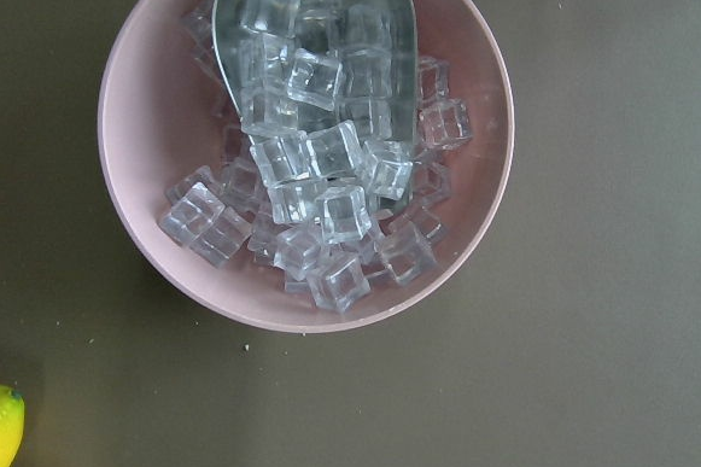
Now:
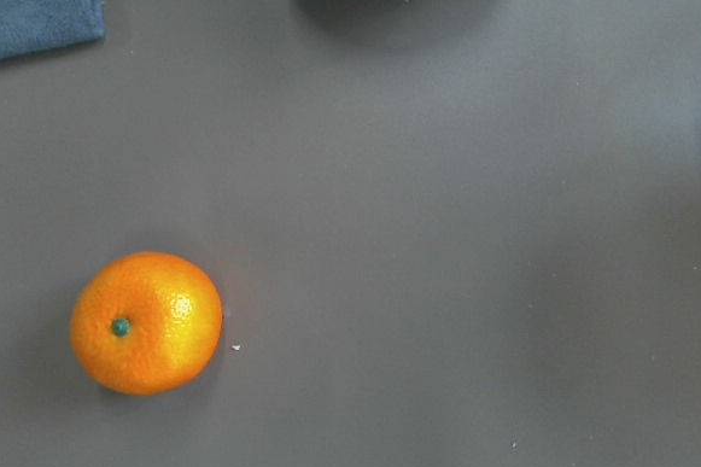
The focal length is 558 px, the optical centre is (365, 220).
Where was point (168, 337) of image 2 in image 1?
out of view
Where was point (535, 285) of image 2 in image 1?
[7, 134]
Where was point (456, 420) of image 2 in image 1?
out of view
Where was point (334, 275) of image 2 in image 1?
out of view
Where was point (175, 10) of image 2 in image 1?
out of view
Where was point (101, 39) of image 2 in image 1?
out of view
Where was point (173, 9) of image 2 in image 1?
out of view
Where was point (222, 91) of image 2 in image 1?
out of view
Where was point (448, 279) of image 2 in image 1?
out of view
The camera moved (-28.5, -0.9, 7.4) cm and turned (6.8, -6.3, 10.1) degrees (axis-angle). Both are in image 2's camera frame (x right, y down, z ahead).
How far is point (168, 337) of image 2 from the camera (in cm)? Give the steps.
Same point in image 1: out of view, so can't triangulate
Depth by eye ≈ 26.7 cm
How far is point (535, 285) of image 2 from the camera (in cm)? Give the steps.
Same point in image 1: (7, 134)
Lens distortion: small
Without the rotation = (7, 134) rotated by (-6.8, 6.3, -10.1) degrees = (86, 258)
Parallax in x = 86 − 535 = -449 px
Pixels from centre = 86 − 365 = -279 px
Depth = (focal length × move right − pixels from centre × move ahead) / parallax = (558 × (-28.5) − (-279) × 7.4) / (-449) = (-15903 − (-2064.6)) / (-449) = -13838.4 / (-449) = 30.8 cm
